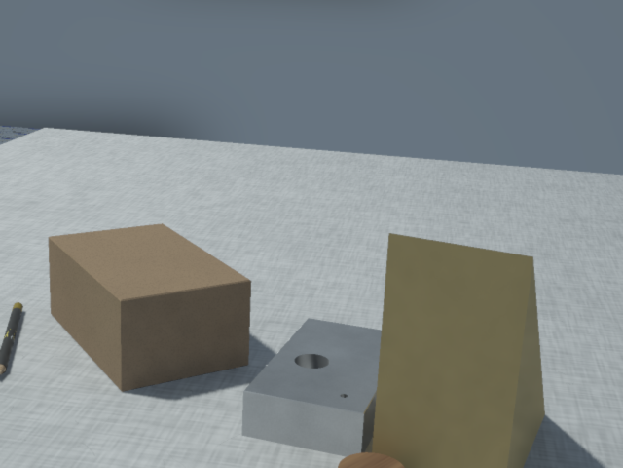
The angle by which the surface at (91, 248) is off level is 0°.
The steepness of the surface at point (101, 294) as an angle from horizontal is 90°.
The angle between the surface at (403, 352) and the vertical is 0°.
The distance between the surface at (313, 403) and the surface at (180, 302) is 120 mm.
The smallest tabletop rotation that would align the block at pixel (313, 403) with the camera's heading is 17°.
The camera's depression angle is 17°.
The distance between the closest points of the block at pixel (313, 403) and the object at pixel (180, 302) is 31 mm.
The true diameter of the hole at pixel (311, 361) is 22 mm.
